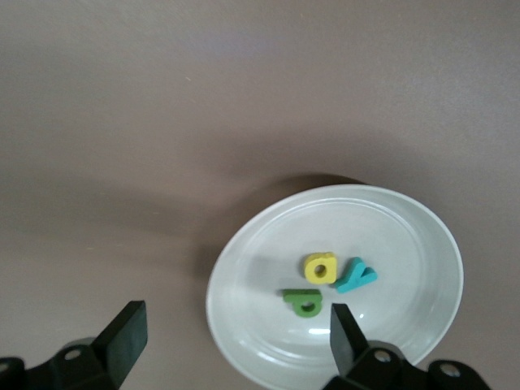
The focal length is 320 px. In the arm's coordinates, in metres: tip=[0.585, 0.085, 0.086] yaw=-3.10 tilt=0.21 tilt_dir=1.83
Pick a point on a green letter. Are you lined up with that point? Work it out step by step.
Green letter: pixel (304, 302)
Going straight down, the gripper lands at: (241, 247)
Error right in the image: about 0.049 m
Error up in the image: about -0.056 m
Image right, in the arm's axes = (cos(yaw), sin(yaw)) = (cos(-3.10), sin(-3.10)) = (-0.999, -0.042)
Image up, in the arm's axes = (-sin(yaw), cos(yaw)) = (0.042, -0.999)
Move = error right * image right + error up * image up = 0.049 * (-0.999, -0.042) + (-0.056) * (0.042, -0.999) = (-0.051, 0.054) m
Target = tip + move = (0.585, 0.085) + (-0.051, 0.054) = (0.534, 0.139) m
Distance to move = sqrt((-0.051)^2 + 0.054^2) = 0.074 m
Lined up (within 0.02 m)? 0.074 >= 0.02, so no
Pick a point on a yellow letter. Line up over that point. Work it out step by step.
Yellow letter: pixel (320, 268)
Going straight down, the gripper lands at: (241, 247)
Error right in the image: about 0.062 m
Error up in the image: about -0.029 m
Image right, in the arm's axes = (cos(yaw), sin(yaw)) = (cos(-3.10), sin(-3.10)) = (-0.999, -0.042)
Image up, in the arm's axes = (-sin(yaw), cos(yaw)) = (0.042, -0.999)
Move = error right * image right + error up * image up = 0.062 * (-0.999, -0.042) + (-0.029) * (0.042, -0.999) = (-0.063, 0.026) m
Target = tip + move = (0.585, 0.085) + (-0.063, 0.026) = (0.522, 0.111) m
Distance to move = sqrt((-0.063)^2 + 0.026^2) = 0.068 m
Lined up already (within 0.02 m)? 0.068 >= 0.02, so no
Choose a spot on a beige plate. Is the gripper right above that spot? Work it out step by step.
Beige plate: pixel (268, 325)
Going straight down, the gripper lands at: (241, 247)
Error right in the image: about 0.020 m
Error up in the image: about -0.084 m
Image right, in the arm's axes = (cos(yaw), sin(yaw)) = (cos(-3.10), sin(-3.10)) = (-0.999, -0.042)
Image up, in the arm's axes = (-sin(yaw), cos(yaw)) = (0.042, -0.999)
Move = error right * image right + error up * image up = 0.020 * (-0.999, -0.042) + (-0.084) * (0.042, -0.999) = (-0.024, 0.083) m
Target = tip + move = (0.585, 0.085) + (-0.024, 0.083) = (0.561, 0.168) m
Distance to move = sqrt((-0.024)^2 + 0.083^2) = 0.086 m
Lined up (within 0.02 m)? 0.086 >= 0.02, so no
